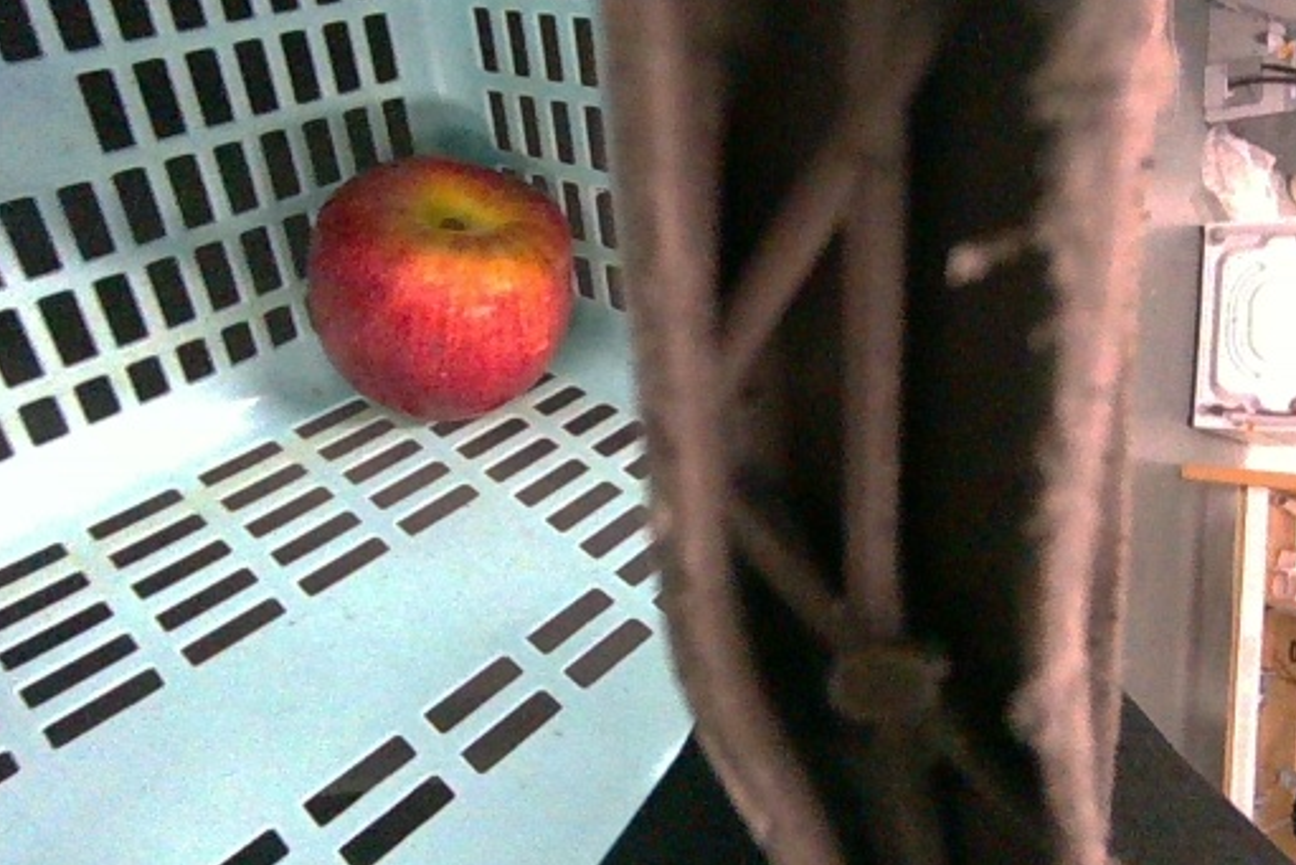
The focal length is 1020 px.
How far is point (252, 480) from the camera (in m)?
0.293
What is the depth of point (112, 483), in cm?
28.7
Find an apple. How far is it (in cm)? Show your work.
Position in the image: (442, 262)
Edges: (310, 289), (571, 289)
Apparent size = 571 - 310 = 261 px
Real size ~ 7.3 cm
Distance from the camera = focal length * real size / apparent size = 1020 * 7.3 / 261 = 28.5 cm
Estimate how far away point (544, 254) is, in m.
0.301
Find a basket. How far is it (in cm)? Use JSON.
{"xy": [318, 650], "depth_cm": 24.5}
